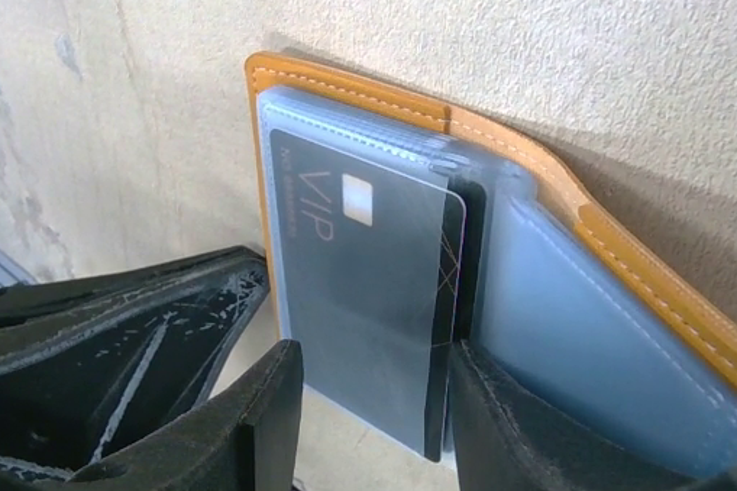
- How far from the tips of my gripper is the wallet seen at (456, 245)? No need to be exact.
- 37 millimetres.
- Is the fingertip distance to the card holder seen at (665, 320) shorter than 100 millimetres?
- Yes.
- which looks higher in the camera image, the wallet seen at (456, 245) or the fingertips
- The wallet seen at (456, 245).
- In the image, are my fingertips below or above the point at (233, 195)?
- Below.
